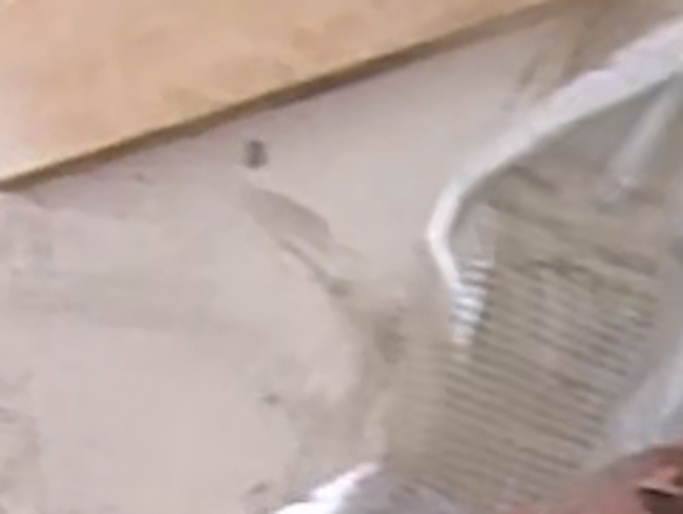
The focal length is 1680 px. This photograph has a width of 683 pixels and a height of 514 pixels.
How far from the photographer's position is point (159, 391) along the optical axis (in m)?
0.450

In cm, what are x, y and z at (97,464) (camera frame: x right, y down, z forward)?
(-6.4, 5.5, 44.8)

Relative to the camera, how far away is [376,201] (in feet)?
1.507

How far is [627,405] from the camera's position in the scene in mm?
449

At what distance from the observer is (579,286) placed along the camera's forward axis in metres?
0.441

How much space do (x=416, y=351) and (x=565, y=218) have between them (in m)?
0.054

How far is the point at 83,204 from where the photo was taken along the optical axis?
0.456 metres

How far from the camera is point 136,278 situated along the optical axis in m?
0.454

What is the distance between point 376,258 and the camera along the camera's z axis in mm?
457

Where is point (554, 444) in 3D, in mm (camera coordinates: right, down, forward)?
(55, 49, 440)

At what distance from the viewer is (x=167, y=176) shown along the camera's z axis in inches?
18.01

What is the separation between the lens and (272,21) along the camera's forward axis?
44.7 cm

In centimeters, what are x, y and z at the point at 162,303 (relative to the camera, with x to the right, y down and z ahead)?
(-4.8, 1.2, 45.3)
